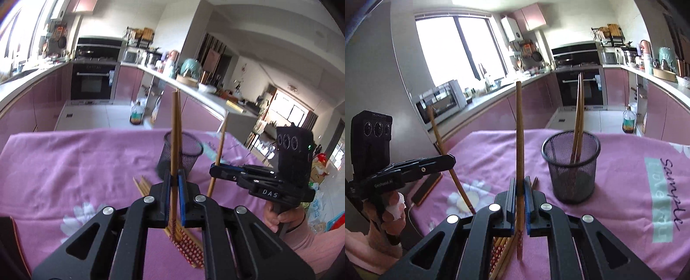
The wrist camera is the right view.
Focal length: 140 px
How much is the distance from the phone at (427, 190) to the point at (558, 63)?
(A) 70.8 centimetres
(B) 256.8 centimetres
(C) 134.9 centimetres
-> B
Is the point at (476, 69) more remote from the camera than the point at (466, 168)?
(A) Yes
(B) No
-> A
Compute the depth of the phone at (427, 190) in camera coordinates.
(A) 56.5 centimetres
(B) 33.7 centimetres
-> B
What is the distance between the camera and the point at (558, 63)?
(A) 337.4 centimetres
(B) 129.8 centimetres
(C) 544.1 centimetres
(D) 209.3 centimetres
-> D
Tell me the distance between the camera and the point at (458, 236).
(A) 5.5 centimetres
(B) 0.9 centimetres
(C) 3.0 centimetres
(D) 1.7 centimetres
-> A
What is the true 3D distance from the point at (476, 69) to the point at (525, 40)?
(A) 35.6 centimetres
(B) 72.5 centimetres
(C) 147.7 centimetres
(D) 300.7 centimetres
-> C
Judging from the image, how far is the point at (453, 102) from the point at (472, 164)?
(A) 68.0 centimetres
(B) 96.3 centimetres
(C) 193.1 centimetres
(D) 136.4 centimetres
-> A
